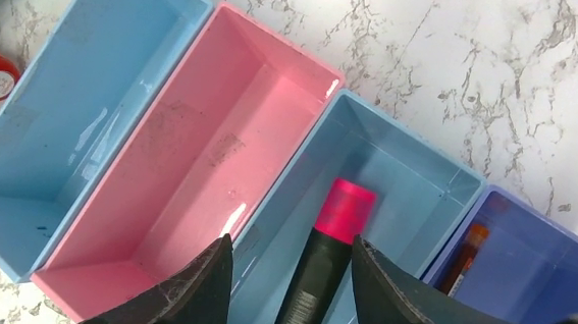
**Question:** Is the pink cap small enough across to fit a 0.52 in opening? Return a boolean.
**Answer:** False

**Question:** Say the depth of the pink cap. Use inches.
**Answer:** About 8.7 in

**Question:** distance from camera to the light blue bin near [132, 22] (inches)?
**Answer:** About 9.6 in

